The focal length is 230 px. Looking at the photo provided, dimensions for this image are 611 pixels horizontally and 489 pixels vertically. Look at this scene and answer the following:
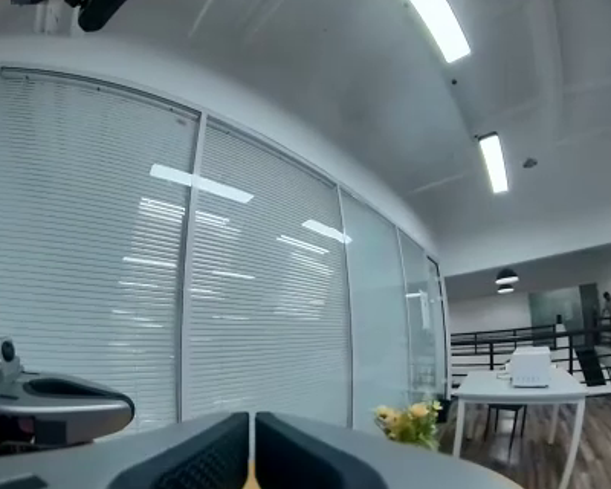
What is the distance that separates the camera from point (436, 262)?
3.98 m

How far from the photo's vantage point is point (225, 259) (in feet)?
3.19

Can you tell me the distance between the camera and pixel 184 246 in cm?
85.2

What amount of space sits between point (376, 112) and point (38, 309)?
3367 mm

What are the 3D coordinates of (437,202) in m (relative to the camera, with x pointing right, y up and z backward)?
(2.509, 0.854, -4.381)

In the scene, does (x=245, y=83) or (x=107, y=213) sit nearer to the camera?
(x=107, y=213)

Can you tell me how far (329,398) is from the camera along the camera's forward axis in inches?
47.33

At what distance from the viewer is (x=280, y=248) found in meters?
1.24

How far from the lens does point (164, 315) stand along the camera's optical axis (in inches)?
27.83

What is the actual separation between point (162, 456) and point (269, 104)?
1936 mm

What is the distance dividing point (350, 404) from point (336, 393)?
0.20m

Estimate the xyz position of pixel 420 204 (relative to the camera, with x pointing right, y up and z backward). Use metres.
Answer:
(2.020, 0.747, -4.100)

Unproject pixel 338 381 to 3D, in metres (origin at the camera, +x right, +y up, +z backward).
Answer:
(0.240, -0.834, -1.297)

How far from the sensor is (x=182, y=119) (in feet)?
3.46

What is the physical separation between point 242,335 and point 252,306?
0.478 ft

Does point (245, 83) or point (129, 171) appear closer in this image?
point (129, 171)

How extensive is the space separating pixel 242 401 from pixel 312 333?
0.55 m

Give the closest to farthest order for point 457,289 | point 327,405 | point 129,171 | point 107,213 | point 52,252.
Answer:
point 52,252 → point 107,213 → point 129,171 → point 327,405 → point 457,289

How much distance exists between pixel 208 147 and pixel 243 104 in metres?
0.53

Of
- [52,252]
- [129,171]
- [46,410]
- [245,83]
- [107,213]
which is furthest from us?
[245,83]

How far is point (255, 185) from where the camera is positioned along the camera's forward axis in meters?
1.26

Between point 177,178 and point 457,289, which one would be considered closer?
point 177,178

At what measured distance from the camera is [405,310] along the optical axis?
234.5cm
